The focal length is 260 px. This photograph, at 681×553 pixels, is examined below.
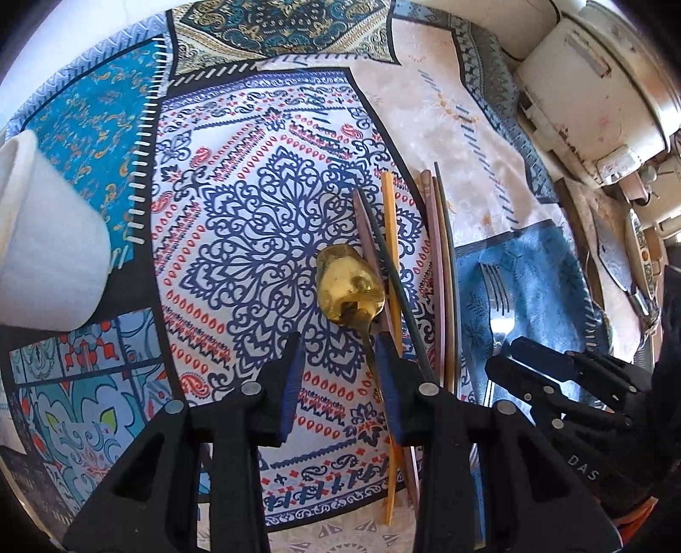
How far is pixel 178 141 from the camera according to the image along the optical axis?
14.0cm

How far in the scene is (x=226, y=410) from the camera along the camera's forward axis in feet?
0.21

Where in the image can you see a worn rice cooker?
(596,106)

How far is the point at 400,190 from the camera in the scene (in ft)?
0.54

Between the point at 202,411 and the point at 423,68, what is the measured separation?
359 millimetres

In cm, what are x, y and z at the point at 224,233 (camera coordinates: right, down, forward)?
(-6.6, -2.3, 13.6)

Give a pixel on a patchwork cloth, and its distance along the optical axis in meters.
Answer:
(272, 221), 0.144 meters

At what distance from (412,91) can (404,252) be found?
0.18 meters

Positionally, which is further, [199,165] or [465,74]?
[465,74]

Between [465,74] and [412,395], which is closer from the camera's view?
[412,395]

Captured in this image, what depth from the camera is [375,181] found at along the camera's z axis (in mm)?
166

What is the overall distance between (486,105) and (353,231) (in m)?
0.28

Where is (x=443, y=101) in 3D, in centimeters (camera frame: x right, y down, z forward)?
(10.2, -17.3, 20.5)

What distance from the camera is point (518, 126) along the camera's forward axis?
0.26 m

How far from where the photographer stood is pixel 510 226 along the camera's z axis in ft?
0.62

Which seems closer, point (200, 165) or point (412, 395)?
point (412, 395)

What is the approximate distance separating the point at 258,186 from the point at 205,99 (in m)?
0.10

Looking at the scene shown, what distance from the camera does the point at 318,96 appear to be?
0.580ft

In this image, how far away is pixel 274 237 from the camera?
14.2 centimetres
